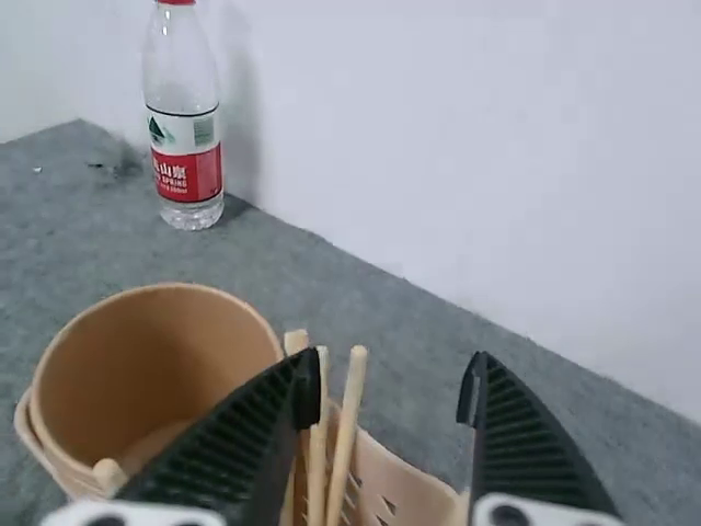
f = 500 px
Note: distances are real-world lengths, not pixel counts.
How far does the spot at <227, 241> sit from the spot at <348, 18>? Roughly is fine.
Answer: roughly 23 centimetres
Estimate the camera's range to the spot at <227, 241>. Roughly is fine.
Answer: That's 49 centimetres.
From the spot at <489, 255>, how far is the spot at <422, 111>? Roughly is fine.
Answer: Roughly 13 centimetres in a straight line.
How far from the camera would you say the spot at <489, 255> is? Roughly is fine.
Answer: The depth is 42 centimetres.
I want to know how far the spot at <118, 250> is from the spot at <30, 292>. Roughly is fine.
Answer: It comes to 8 centimetres.
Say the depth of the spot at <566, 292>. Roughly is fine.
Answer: Maybe 40 centimetres.
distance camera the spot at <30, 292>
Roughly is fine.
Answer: Its depth is about 42 centimetres.
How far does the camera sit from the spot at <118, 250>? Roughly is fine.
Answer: Around 47 centimetres.
